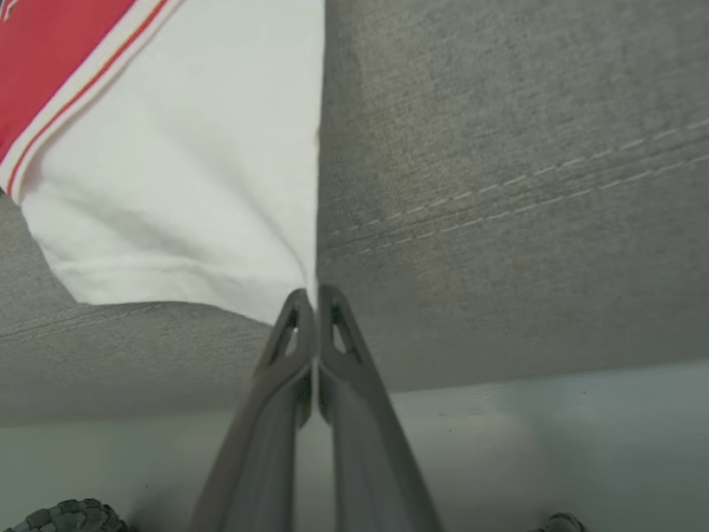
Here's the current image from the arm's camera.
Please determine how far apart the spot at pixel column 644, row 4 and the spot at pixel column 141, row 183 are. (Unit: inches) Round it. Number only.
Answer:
5
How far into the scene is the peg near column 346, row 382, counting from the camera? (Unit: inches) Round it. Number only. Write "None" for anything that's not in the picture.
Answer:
None
